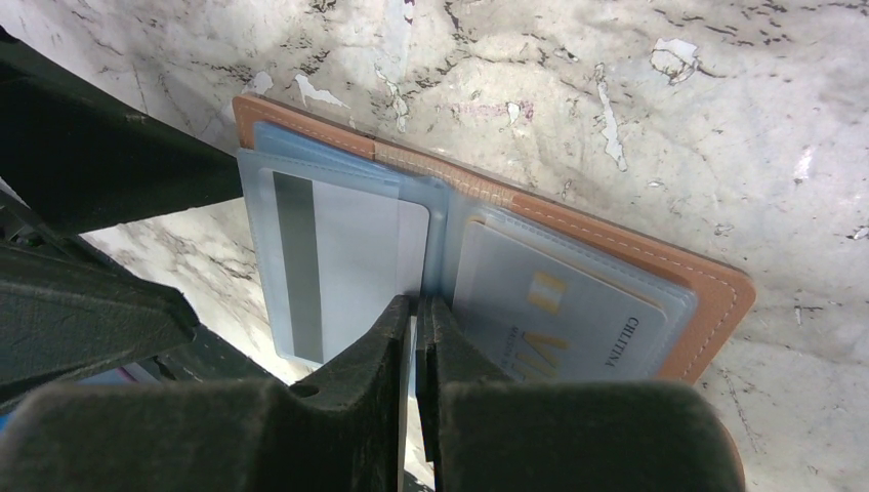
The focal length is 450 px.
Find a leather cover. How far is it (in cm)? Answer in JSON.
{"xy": [722, 287], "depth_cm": 10.0}
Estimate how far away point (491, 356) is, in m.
0.142
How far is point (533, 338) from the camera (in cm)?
13.1
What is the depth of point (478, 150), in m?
0.116
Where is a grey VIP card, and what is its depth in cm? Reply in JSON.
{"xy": [560, 327], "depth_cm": 12.6}
